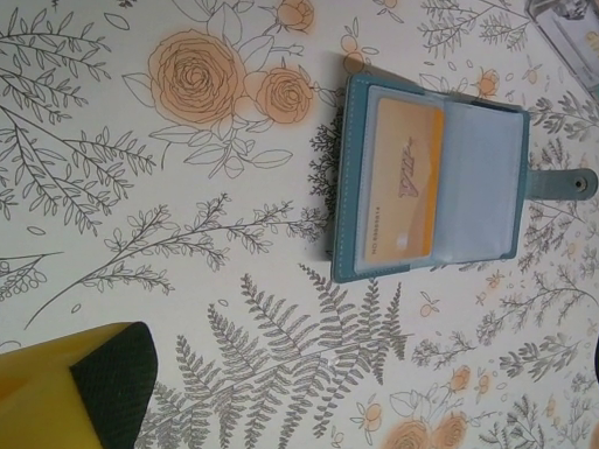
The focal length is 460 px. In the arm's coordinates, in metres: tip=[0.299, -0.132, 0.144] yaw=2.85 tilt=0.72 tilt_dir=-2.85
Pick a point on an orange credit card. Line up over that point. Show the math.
Orange credit card: at (403, 176)
Going straight down, the gripper lands at: (198, 238)
Error right in the image ≈ 0.105 m
Error up in the image ≈ 0.021 m
Image right, in the arm's axes = (cos(yaw), sin(yaw)) = (cos(2.85), sin(2.85)) = (-0.958, 0.287)
Image up, in the arm's axes = (-sin(yaw), cos(yaw)) = (-0.287, -0.958)
Move = error right × image right + error up × image up = 0.105 × (-0.958, 0.287) + 0.021 × (-0.287, -0.958) = (-0.107, 0.010) m
Goal = tip + move = (0.299, -0.132) + (-0.107, 0.010) = (0.192, -0.122) m
Distance to move = √((-0.107)² + 0.010²) = 0.107 m
Lined up before the move (within 0.02 m)? 0.107 ≥ 0.02, so no
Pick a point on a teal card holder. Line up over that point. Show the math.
Teal card holder: at (432, 181)
Going straight down, the gripper lands at: (198, 238)
Error right in the image ≈ 0.129 m
Error up in the image ≈ 0.017 m
Image right, in the arm's axes = (cos(yaw), sin(yaw)) = (cos(2.85), sin(2.85)) = (-0.958, 0.287)
Image up, in the arm's axes = (-sin(yaw), cos(yaw)) = (-0.287, -0.958)
Move = error right × image right + error up × image up = 0.129 × (-0.958, 0.287) + 0.017 × (-0.287, -0.958) = (-0.128, 0.021) m
Goal = tip + move = (0.299, -0.132) + (-0.128, 0.021) = (0.171, -0.111) m
Distance to move = √((-0.128)² + 0.021²) = 0.130 m
Lined up before the move (within 0.02 m)? 0.130 ≥ 0.02, so no
